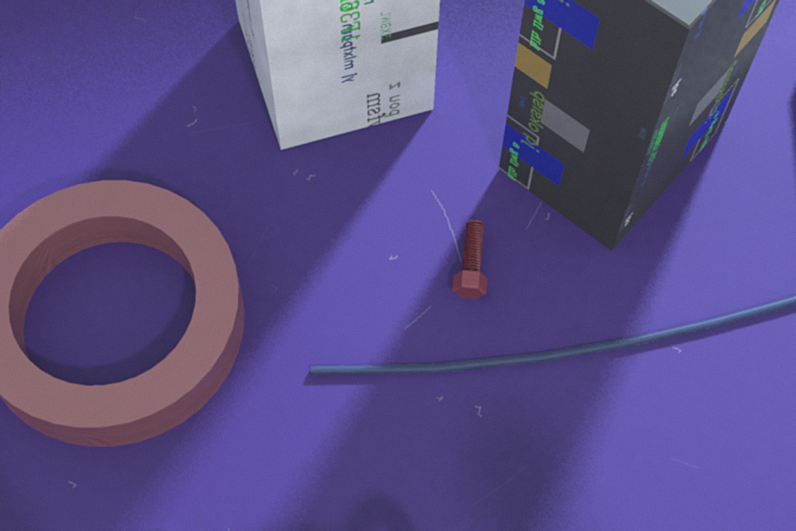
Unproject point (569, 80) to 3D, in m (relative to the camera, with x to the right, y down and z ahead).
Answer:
(0.065, -0.070, 0.490)

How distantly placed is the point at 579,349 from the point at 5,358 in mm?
234

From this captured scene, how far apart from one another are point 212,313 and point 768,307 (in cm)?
23.4

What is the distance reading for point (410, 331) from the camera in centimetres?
54.8

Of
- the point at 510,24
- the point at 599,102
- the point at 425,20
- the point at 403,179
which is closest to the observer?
the point at 599,102

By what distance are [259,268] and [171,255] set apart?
0.039 meters

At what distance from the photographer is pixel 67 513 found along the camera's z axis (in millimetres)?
512

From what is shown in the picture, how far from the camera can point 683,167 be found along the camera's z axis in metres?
0.578

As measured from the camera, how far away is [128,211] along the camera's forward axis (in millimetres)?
545

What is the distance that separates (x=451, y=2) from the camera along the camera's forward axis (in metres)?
0.623

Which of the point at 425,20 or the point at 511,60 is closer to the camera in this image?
the point at 425,20

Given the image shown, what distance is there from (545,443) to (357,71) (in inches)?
6.86

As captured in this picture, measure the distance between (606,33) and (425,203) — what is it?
147 millimetres

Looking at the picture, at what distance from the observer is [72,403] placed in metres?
0.507

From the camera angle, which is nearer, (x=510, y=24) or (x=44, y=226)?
(x=44, y=226)

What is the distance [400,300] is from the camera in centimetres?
55.4

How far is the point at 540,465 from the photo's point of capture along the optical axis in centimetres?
52.2

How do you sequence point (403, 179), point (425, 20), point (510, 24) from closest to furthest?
point (425, 20)
point (403, 179)
point (510, 24)

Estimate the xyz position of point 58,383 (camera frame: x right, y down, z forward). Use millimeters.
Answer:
(-134, 47, 511)

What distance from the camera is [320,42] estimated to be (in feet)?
1.716

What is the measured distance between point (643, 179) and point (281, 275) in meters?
0.159

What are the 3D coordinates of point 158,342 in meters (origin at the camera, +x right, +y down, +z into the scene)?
(-0.101, 0.032, 0.545)
